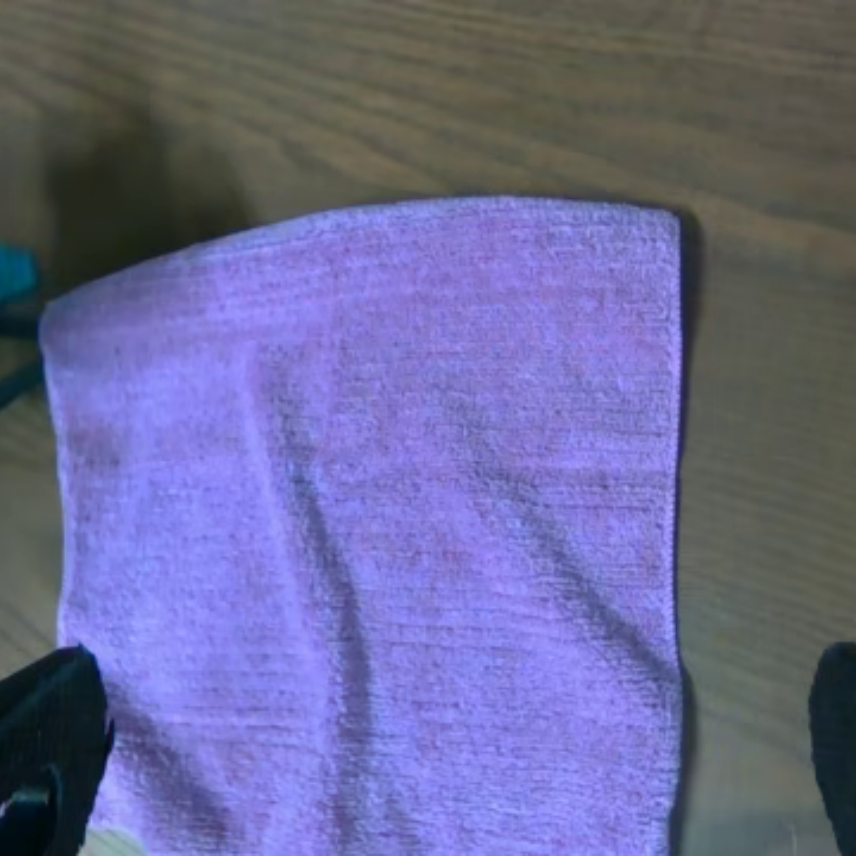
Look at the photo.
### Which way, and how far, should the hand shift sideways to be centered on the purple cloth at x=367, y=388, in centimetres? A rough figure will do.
My estimate is 4 centimetres to the left.

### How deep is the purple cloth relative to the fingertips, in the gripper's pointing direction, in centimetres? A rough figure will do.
Around 24 centimetres to go.

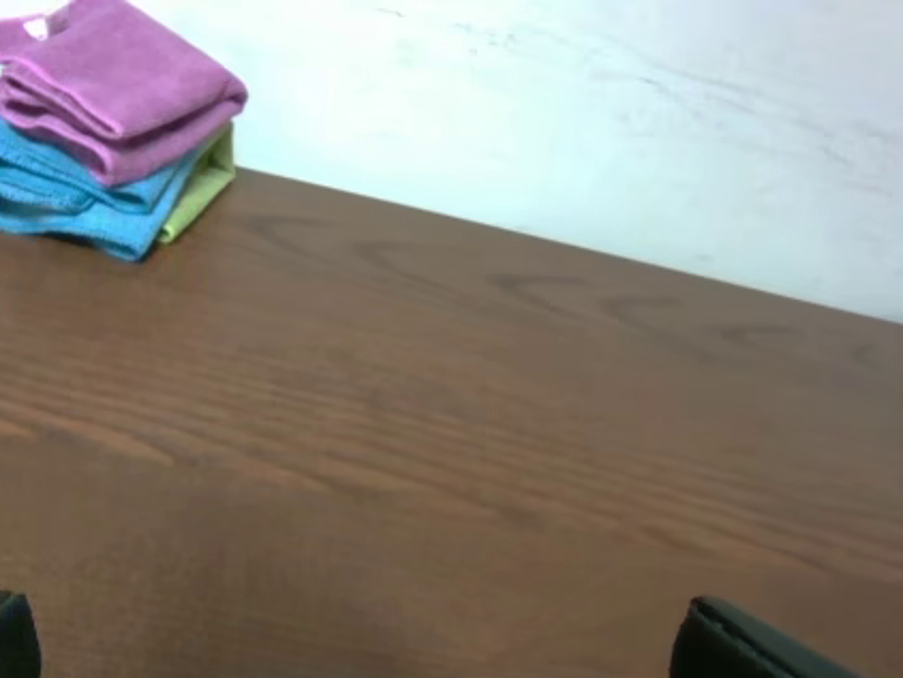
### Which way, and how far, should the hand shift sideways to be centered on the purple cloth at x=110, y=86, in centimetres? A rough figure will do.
My estimate is 14 centimetres to the left.

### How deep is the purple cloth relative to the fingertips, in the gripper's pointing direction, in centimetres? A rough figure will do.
Around 38 centimetres to go.

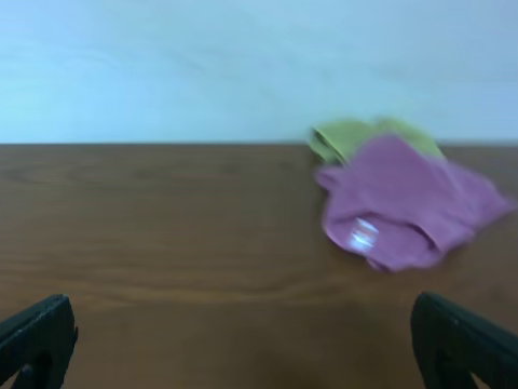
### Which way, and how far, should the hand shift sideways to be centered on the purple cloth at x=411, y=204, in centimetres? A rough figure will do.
My estimate is 19 centimetres to the right.

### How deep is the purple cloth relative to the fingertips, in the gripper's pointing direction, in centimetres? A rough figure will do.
Around 27 centimetres to go.

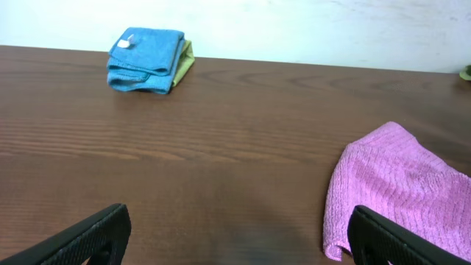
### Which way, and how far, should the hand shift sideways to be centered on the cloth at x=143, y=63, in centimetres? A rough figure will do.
My estimate is 17 centimetres to the left.

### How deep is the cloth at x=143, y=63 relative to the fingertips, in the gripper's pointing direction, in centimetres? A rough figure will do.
Around 37 centimetres to go.

